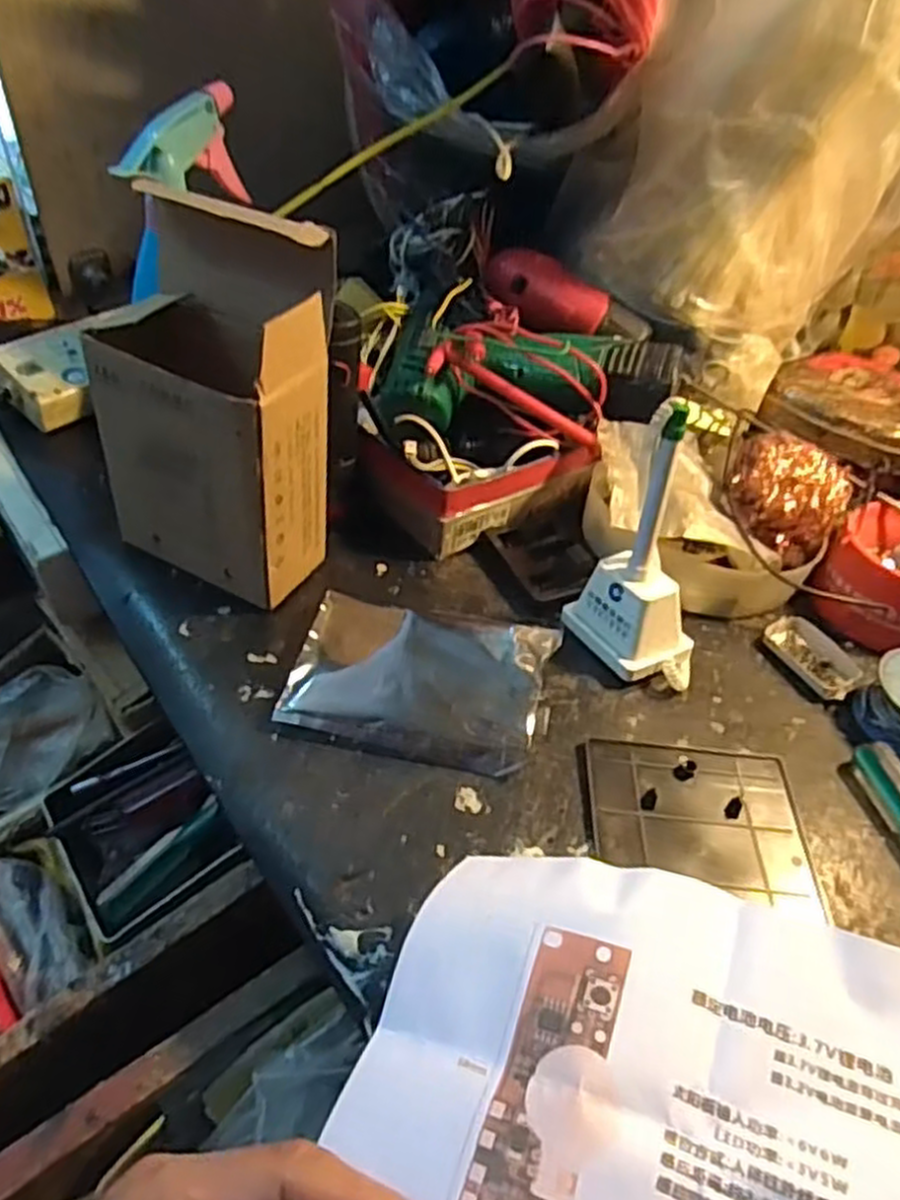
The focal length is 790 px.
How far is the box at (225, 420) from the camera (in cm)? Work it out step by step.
Endpoints: (217, 197), (203, 582)
Actual size ≈ 20.1 cm
Apparent size = √((217 - 203)² + (582 - 197)²) = 385 px
Depth = focal length · actual size / apparent size = 790 · 20.1 / 385 = 41.2 cm
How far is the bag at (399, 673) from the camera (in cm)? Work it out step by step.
Endpoints: (296, 659), (539, 709)
Actual size ≈ 12.6 cm
Apparent size = √((539 - 296)² + (709 - 659)²) = 248 px
Depth = focal length · actual size / apparent size = 790 · 12.6 / 248 = 40.1 cm
